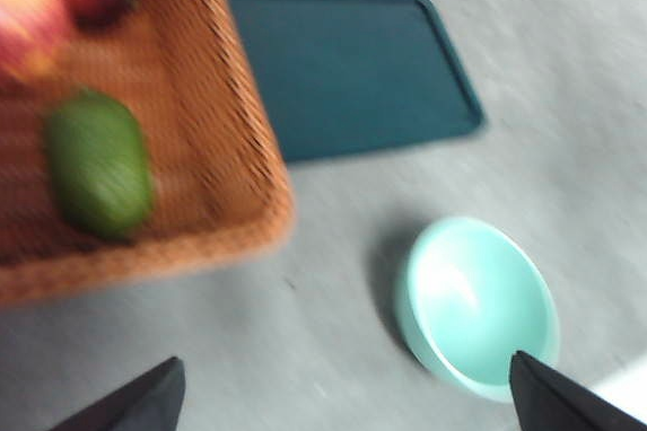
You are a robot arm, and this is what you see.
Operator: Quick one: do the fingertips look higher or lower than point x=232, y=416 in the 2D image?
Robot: In the 2D image, the fingertips appear higher than point x=232, y=416.
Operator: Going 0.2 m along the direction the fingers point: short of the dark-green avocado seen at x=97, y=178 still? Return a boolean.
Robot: false
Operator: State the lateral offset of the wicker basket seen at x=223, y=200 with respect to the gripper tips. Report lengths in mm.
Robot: 83 mm left or so.
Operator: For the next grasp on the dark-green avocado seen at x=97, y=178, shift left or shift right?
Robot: Left, no doubt.
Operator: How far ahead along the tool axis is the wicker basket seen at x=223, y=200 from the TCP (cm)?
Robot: 21.7 cm.
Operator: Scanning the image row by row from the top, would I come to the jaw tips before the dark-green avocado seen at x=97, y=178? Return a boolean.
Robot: False.
